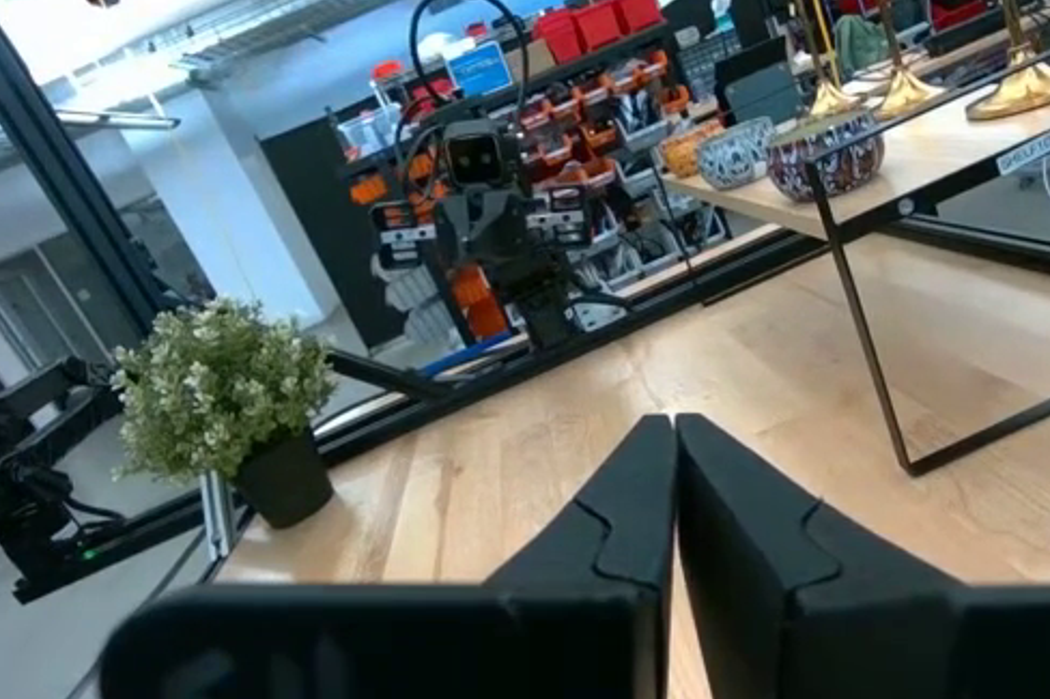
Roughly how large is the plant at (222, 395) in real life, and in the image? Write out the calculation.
Actual size: about 15.6 cm
Edge pixels: (216, 300), (229, 478)
Apparent size = sqrt((229 - 216)^2 + (478 - 300)^2) = 178 px
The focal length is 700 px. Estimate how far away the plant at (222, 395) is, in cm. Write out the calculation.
Distance from the camera = focal length * actual size / apparent size = 700 * 15.6 / 178 = 61.3 cm
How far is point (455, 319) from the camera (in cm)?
294.8
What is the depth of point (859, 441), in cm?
42.2
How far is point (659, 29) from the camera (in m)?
2.36
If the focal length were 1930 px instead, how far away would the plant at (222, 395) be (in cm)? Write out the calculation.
Distance from the camera = focal length * actual size / apparent size = 1930 * 15.6 / 178 = 169.1 cm
